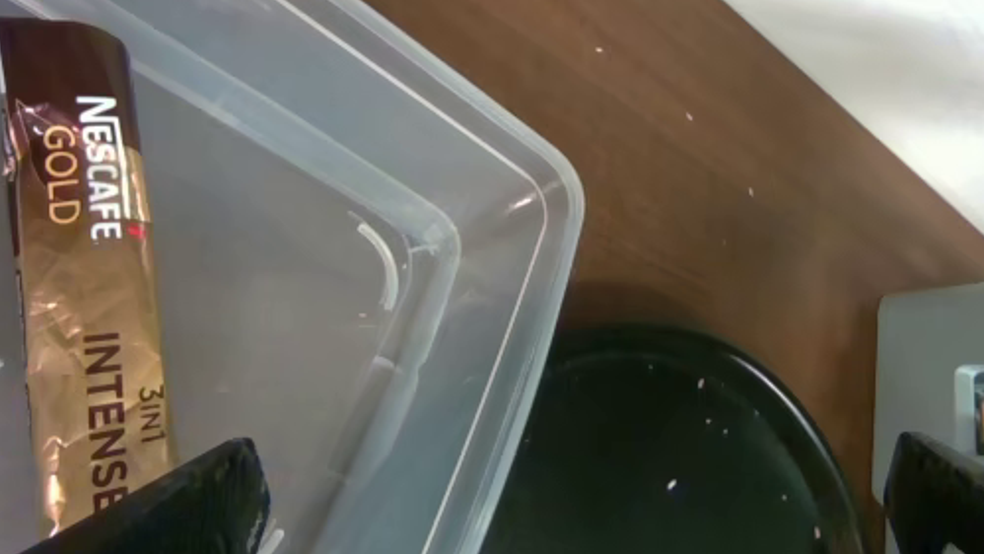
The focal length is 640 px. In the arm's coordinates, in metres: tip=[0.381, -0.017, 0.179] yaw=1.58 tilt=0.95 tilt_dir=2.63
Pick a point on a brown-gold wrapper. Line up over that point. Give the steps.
Brown-gold wrapper: at (73, 154)
Going straight down, the gripper lands at: (291, 461)
Error right in the picture ~ -0.084 m
Error up in the picture ~ 0.092 m
Picture right, in the arm's axes = (cos(yaw), sin(yaw)) = (cos(1.58), sin(1.58)) = (-0.009, 1.000)
Picture up, in the arm's axes = (-sin(yaw), cos(yaw)) = (-1.000, -0.009)
Move = error right * picture right + error up * picture up = -0.084 * (-0.009, 1.000) + 0.092 * (-1.000, -0.009) = (-0.091, -0.085) m
Target = tip + move = (0.381, -0.017) + (-0.091, -0.085) = (0.290, -0.102) m
Length of the move = sqrt((-0.091)**2 + (-0.085)**2) = 0.125 m
Lined up before moving (within 0.02 m)? 0.125 >= 0.02, so no
